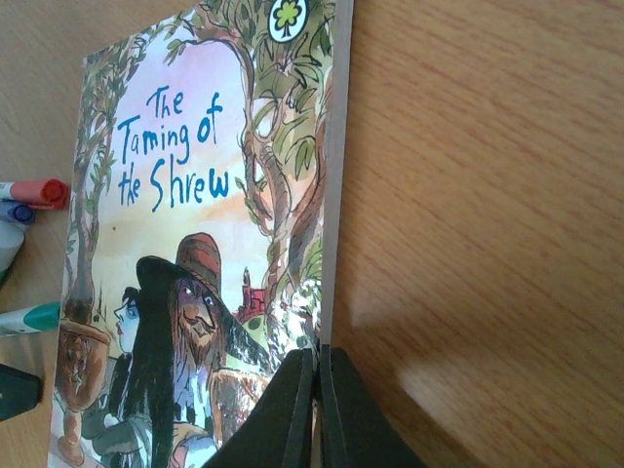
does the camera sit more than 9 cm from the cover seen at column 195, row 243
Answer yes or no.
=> yes
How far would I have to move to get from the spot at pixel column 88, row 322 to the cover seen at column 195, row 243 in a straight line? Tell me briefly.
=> Around 6.8 cm.
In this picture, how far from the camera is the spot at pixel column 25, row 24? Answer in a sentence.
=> I'd estimate 22.2 cm.
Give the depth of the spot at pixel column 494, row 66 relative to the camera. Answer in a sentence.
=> It's about 8.2 cm away.
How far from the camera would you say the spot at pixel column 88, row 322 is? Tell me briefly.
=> Approximately 14.7 cm.
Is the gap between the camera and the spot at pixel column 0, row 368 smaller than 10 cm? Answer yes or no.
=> no
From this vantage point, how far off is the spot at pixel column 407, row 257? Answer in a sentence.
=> I'd say 9.1 cm.
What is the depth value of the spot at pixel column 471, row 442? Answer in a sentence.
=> The depth is 8.1 cm.
